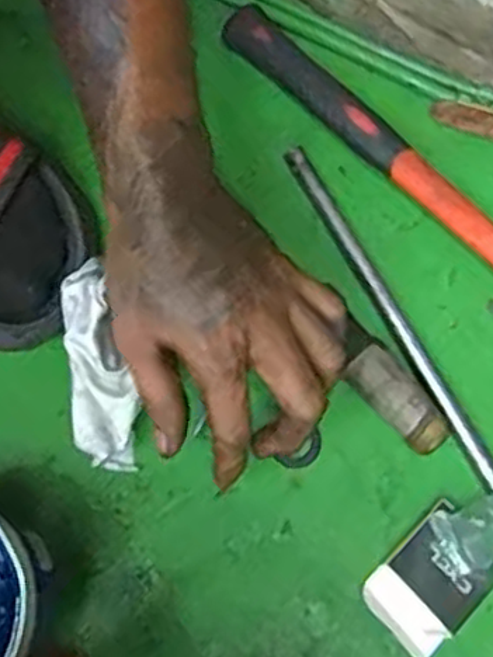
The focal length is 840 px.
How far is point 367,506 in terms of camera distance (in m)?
0.49

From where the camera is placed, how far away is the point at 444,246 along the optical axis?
0.53 metres

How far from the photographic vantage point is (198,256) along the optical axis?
0.40 meters

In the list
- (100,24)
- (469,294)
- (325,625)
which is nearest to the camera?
(100,24)

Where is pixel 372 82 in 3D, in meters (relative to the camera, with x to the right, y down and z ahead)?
(0.087, -0.170, 0.561)

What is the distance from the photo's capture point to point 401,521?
0.48m

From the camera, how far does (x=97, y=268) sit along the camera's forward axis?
0.48m

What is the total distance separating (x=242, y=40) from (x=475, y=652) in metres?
0.39

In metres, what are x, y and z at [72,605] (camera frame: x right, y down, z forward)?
(-0.090, 0.141, 0.475)

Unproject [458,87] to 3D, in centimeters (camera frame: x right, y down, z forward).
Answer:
(14.4, -16.3, 55.0)

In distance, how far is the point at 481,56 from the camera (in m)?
0.55

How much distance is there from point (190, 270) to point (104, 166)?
6.4cm

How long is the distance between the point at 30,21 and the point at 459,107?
30.1cm

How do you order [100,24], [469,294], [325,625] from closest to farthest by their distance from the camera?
1. [100,24]
2. [325,625]
3. [469,294]

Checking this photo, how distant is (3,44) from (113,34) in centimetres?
23.3

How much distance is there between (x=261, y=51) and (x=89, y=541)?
319mm

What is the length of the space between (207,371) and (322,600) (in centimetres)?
16.0

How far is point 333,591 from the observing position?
18.82 inches

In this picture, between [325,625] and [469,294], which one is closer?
[325,625]

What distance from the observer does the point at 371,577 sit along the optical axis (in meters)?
0.47

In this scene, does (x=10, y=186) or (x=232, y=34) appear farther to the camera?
(x=232, y=34)

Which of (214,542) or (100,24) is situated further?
(214,542)

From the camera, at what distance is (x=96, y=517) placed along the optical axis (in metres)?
0.48
